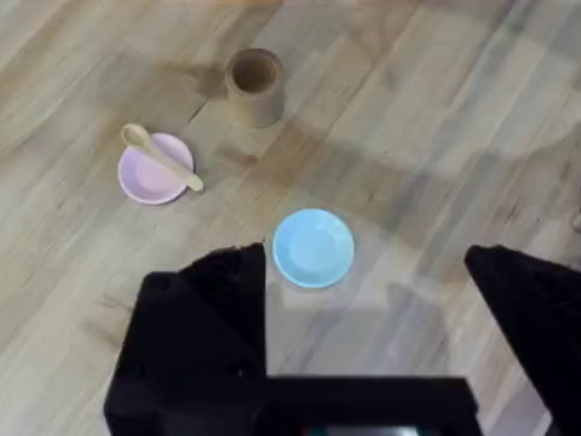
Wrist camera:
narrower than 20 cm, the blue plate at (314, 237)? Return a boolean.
True
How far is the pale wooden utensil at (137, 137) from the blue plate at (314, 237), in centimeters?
21.4 cm or so.
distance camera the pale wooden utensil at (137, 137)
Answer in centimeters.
That's 46.7 cm.
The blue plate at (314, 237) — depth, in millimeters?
439 mm.
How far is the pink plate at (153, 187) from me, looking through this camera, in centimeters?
It's 46.3 cm away.
